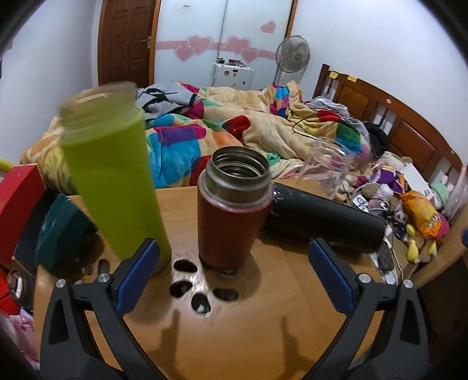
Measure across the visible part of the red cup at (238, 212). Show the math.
Real span ≈ 5.6 cm
Edge pixels: (197, 197), (263, 221)
Span in the image = √((263 - 197)² + (221 - 197)²) = 70 px
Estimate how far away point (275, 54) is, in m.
1.73
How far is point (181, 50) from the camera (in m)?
1.48
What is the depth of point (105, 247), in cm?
18.2
